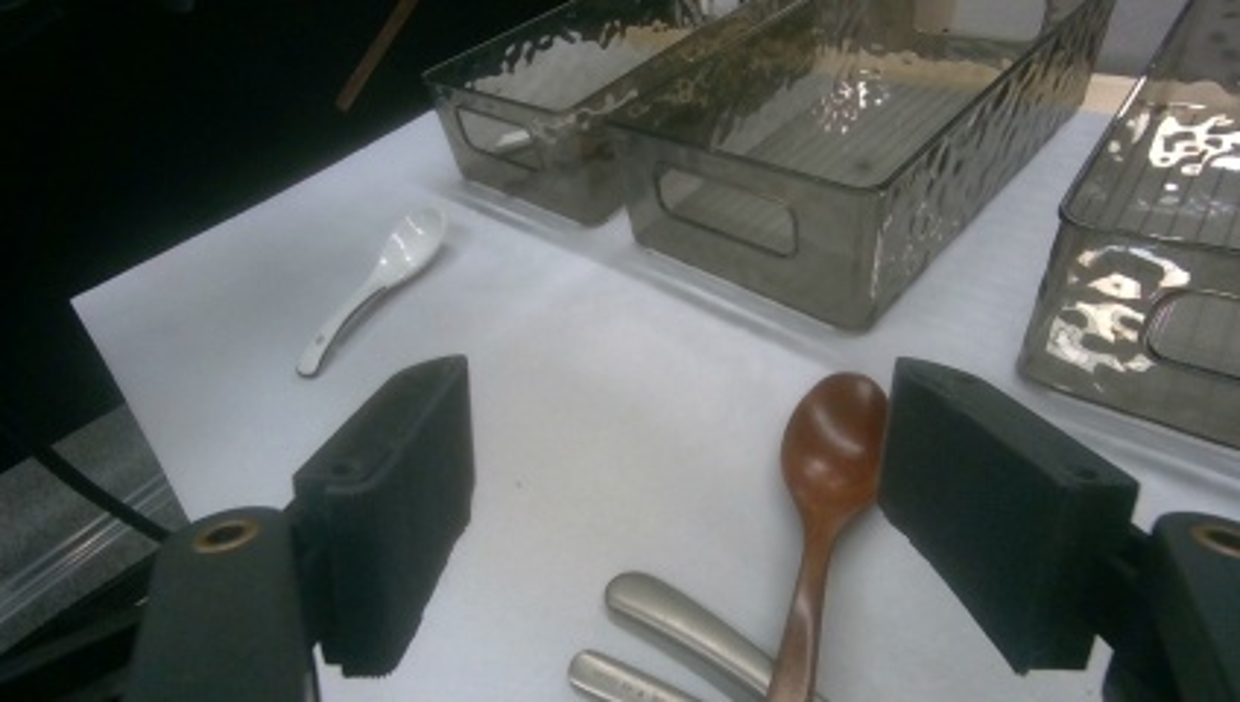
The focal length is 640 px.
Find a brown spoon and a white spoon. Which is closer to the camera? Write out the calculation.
Brown spoon: at (832, 434), depth ≈ 23.4 cm
White spoon: at (416, 241), depth ≈ 40.4 cm
Depths: 23.4 < 40.4
Closer: brown spoon
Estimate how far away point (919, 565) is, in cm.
21.3
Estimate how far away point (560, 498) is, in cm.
26.0
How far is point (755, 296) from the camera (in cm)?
32.3
